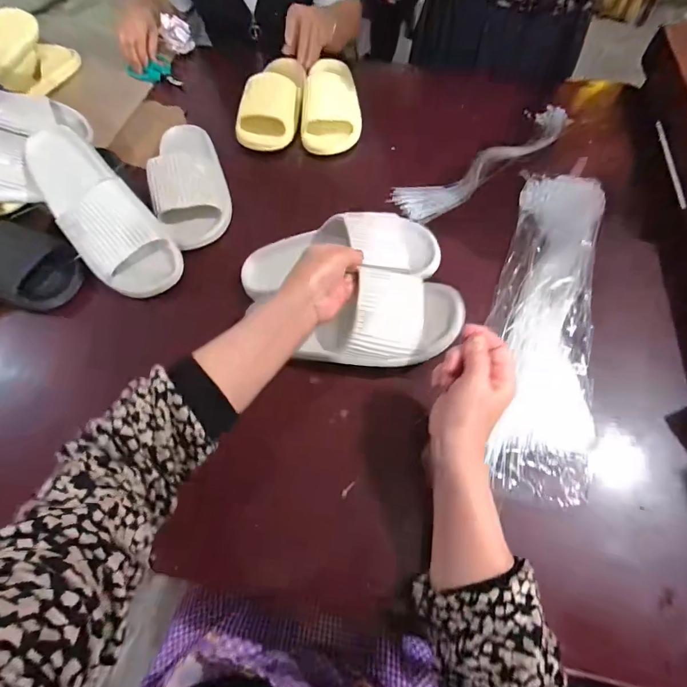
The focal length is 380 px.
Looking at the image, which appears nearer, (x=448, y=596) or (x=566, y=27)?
(x=448, y=596)

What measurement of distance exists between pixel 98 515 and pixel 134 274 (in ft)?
1.250

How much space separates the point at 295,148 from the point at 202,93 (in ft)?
0.940

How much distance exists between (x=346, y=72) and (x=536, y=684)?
93.6 centimetres

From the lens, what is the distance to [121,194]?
49.7 centimetres

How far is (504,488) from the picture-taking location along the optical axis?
412mm

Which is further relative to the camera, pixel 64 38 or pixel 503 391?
pixel 64 38

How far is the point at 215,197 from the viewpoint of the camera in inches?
23.68

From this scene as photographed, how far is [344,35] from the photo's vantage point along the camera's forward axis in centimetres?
81.2

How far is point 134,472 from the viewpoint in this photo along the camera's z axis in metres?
0.299

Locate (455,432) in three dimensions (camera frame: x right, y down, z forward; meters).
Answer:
(0.103, 0.082, 0.350)

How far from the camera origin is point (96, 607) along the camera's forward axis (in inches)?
8.47

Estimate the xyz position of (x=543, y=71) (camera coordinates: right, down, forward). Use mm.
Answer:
(421, -573, 802)

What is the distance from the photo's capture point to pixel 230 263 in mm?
596

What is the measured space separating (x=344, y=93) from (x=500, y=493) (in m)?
0.715

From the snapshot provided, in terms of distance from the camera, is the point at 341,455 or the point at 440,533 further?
the point at 341,455

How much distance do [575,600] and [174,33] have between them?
1.543m

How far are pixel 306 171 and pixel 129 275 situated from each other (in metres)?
0.337

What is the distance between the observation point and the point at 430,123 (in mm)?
730

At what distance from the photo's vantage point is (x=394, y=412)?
0.566 meters

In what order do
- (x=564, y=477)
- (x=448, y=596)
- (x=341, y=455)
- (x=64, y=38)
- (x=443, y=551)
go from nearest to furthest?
1. (x=448, y=596)
2. (x=443, y=551)
3. (x=564, y=477)
4. (x=341, y=455)
5. (x=64, y=38)

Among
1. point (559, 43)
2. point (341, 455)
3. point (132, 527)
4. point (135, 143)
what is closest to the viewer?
point (132, 527)

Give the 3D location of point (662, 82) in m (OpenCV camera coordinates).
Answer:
(0.587, -0.481, 0.702)
